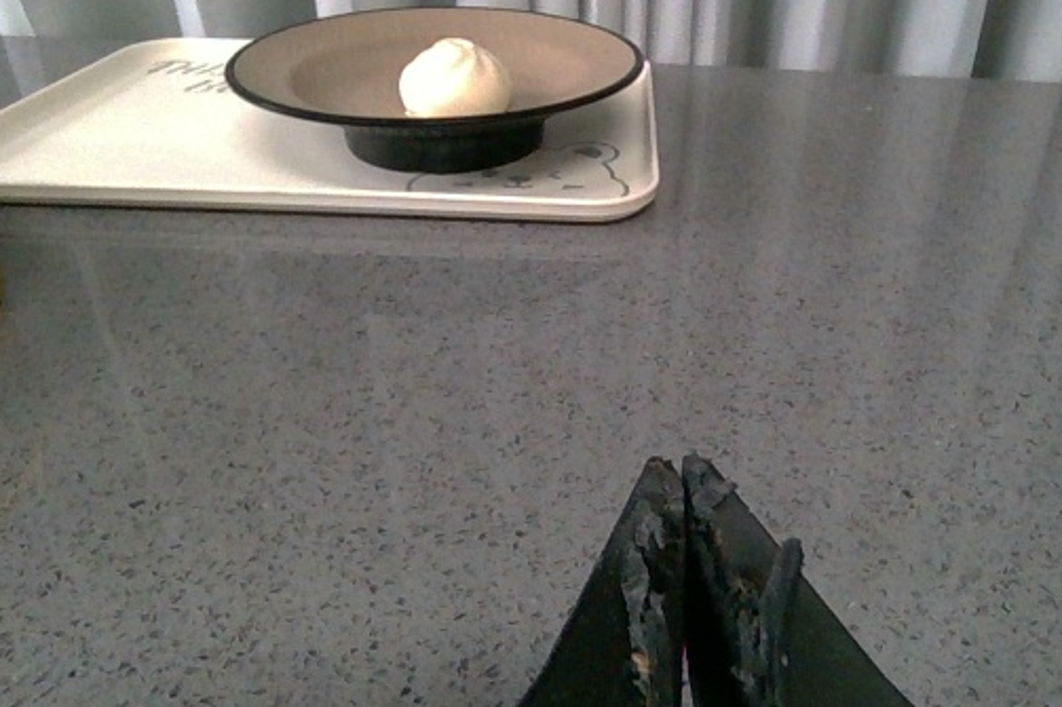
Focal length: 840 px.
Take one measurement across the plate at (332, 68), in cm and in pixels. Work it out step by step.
True size: about 18.8 cm
Edges: (235, 90), (617, 90)
Size in pixels = 617 - 235 = 382 px
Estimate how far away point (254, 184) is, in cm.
43.3
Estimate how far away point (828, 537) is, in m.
0.23
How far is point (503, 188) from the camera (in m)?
0.43
